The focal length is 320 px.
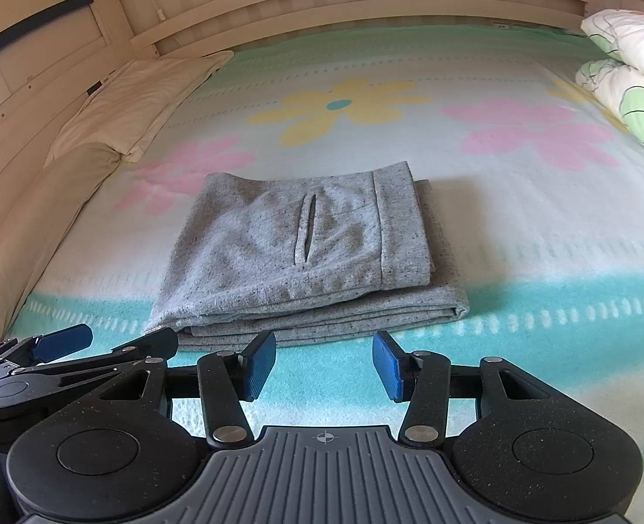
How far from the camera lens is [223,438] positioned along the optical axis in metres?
0.056

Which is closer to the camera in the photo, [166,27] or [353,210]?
[353,210]

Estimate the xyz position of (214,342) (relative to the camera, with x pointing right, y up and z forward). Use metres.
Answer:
(-0.104, -0.077, 0.293)

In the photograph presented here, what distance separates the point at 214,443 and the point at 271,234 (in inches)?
11.01

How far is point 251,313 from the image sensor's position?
26.2 centimetres

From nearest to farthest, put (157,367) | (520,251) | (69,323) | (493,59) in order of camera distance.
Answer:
(157,367)
(520,251)
(69,323)
(493,59)

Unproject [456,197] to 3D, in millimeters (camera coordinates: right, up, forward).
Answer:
(158, 77, 354)

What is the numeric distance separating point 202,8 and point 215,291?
1135mm

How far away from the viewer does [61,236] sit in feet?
1.658

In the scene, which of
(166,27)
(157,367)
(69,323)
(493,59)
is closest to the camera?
(157,367)

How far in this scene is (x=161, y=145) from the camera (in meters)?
0.651

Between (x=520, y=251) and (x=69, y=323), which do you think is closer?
(x=520, y=251)

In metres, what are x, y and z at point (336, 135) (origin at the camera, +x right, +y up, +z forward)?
(0.023, 0.203, 0.495)

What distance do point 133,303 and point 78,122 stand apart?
0.768 metres

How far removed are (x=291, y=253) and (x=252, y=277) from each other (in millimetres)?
42

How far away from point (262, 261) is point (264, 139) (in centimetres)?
32.3

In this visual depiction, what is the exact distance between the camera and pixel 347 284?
0.834 feet

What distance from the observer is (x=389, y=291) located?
0.875ft

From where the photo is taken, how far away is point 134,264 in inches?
15.93

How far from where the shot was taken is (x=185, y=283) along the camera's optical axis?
1.043 feet

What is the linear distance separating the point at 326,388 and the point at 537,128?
50.1 cm

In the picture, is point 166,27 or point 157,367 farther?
point 166,27

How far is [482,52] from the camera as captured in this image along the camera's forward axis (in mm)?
647
